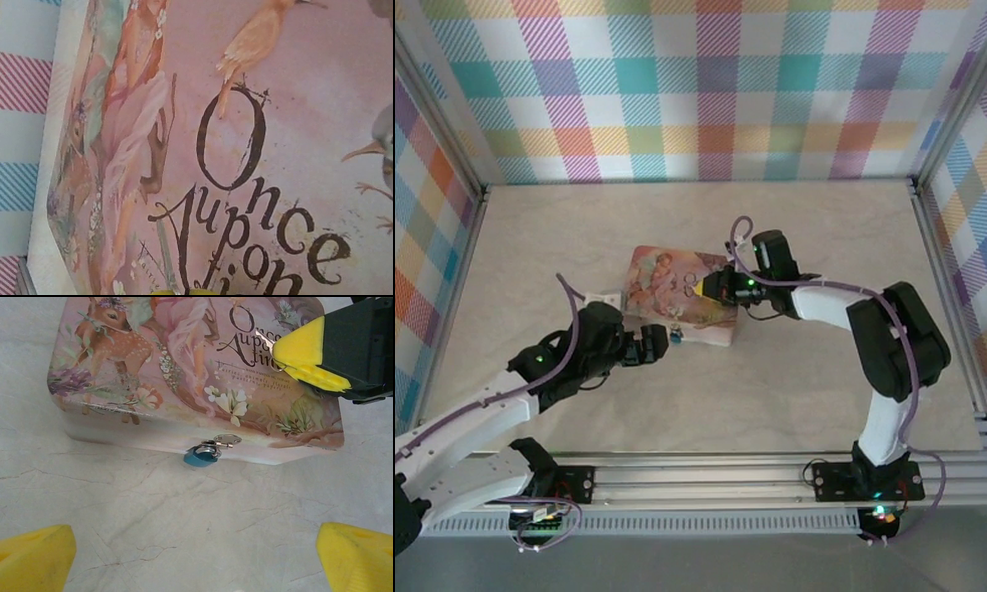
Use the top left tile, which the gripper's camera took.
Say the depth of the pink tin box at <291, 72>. 8.6 cm
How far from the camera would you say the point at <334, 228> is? 7.4 cm
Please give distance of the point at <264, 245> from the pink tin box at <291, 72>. 3.8 cm
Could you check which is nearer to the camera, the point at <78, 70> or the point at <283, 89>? the point at <283, 89>
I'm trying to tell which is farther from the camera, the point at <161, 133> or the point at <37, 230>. the point at <37, 230>
